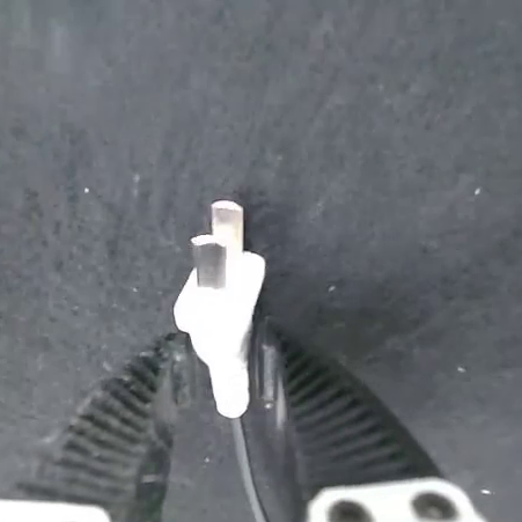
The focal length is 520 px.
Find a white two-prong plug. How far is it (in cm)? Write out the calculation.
Position in the image: (220, 306)
Edges: (175, 303), (253, 312)
Apparent size = √((253 − 175)² + (312 − 303)²) = 79 px
Physical size ≈ 1.7 cm
Distance = focal length × physical size / apparent size = 520 × 1.7 / 79 = 11.2 cm
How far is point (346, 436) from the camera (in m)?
0.092
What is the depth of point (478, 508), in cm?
14.4
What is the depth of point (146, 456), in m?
0.089
